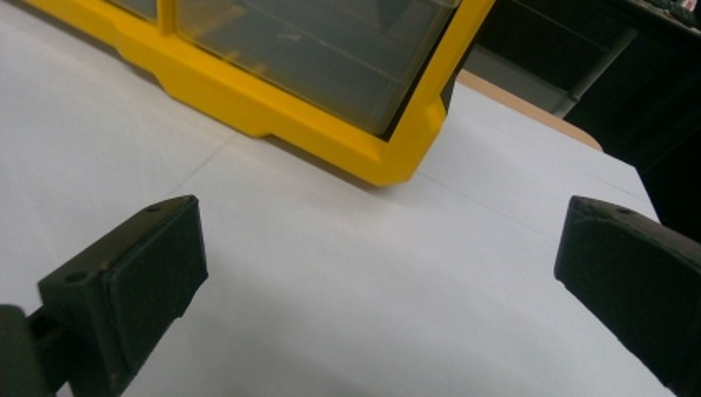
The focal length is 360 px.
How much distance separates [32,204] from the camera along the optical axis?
0.409 feet

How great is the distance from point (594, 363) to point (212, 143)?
0.200 metres

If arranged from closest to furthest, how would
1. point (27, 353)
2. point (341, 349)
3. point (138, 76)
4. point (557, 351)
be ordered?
point (27, 353) < point (341, 349) < point (557, 351) < point (138, 76)

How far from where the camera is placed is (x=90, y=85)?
17.0 centimetres

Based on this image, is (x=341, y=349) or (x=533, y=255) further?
(x=533, y=255)

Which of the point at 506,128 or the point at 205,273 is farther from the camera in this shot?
the point at 506,128

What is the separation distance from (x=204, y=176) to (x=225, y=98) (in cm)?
4.0

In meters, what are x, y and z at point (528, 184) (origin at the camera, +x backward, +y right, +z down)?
(-0.238, 0.119, -0.009)

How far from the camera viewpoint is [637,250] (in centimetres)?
7.1

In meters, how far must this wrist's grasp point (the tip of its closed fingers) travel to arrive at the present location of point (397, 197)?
0.077

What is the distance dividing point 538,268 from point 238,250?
0.492 ft

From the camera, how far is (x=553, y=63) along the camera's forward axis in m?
1.330

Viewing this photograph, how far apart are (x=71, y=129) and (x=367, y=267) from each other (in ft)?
0.451

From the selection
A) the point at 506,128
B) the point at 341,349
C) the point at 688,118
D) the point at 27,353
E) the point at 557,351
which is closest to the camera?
the point at 27,353

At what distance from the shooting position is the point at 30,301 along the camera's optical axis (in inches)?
4.06

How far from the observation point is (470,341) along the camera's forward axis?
0.145 meters

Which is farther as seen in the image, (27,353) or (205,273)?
(205,273)

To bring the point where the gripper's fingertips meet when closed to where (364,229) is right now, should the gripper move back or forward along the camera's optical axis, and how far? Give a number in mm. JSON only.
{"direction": "forward", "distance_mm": 54}

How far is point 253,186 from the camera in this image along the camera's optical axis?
162mm

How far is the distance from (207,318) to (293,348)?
0.099ft

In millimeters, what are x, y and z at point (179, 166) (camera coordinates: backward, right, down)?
(-156, -74, -14)

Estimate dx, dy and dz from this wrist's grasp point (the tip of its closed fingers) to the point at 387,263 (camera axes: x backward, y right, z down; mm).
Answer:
(-45, 8, 22)

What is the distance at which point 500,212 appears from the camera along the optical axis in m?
0.208

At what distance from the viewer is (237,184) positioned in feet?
0.523

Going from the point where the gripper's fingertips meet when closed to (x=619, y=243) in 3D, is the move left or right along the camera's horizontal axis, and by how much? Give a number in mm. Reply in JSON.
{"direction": "right", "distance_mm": 48}

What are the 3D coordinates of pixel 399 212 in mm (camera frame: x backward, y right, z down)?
(-181, 25, 7)

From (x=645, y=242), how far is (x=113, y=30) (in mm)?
217
